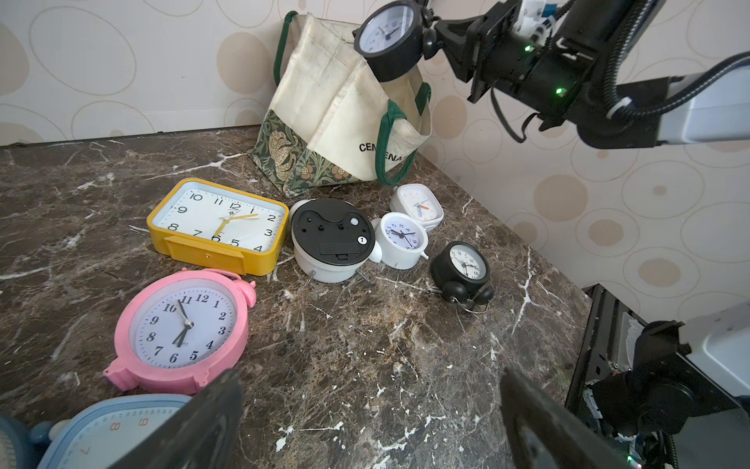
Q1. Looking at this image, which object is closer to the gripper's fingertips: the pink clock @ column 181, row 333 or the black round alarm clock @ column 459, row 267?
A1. The pink clock.

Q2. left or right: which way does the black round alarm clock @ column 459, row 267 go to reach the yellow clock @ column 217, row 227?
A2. Left.

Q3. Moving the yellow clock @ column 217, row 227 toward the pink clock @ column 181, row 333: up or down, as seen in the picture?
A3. Down.

